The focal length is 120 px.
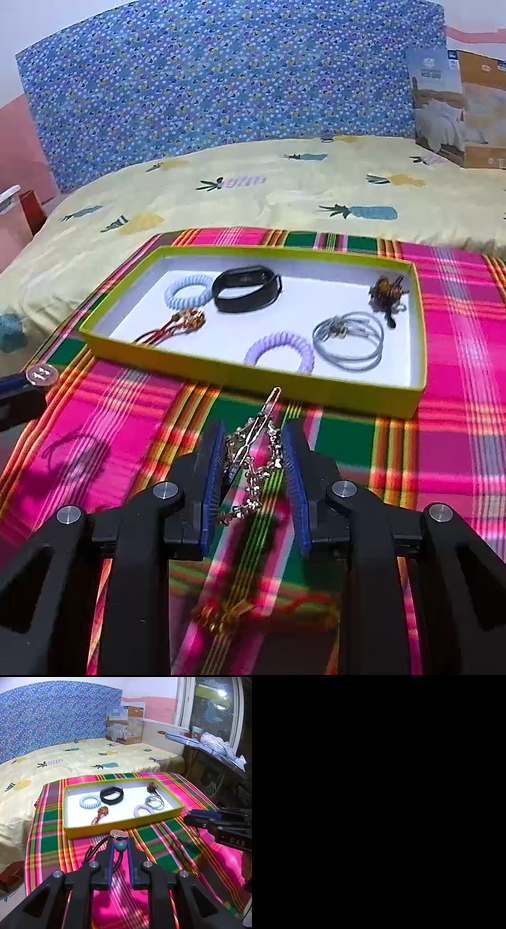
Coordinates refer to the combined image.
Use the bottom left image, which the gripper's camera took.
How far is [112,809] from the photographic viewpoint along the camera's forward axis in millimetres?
281

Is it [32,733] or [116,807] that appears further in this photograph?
[32,733]

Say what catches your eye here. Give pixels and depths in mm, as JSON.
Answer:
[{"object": "teal bead", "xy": [121, 845], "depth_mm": 112}, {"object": "cluttered table", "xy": [189, 741], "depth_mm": 543}, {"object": "round metal charm", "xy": [119, 833], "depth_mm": 128}, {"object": "tray", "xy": [121, 824], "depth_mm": 223}]

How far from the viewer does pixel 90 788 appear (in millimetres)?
319

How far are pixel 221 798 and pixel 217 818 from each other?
2.387 ft

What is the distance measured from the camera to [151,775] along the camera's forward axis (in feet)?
1.553

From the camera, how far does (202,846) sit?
22.2 cm

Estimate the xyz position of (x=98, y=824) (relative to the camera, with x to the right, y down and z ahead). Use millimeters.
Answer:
(-48, 38, 200)

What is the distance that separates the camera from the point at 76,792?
306 millimetres

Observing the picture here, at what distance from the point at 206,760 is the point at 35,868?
4.839 ft

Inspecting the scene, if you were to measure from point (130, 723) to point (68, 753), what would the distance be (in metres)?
0.807

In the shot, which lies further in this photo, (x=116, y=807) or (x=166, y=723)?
(x=166, y=723)

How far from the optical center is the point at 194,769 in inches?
41.69

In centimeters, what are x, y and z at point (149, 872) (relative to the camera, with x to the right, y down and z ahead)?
(1.6, 4.6, 6.8)

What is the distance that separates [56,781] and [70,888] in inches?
15.06

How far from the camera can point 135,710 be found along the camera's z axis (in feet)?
3.645

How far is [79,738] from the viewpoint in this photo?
1236mm

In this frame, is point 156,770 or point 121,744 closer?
point 156,770
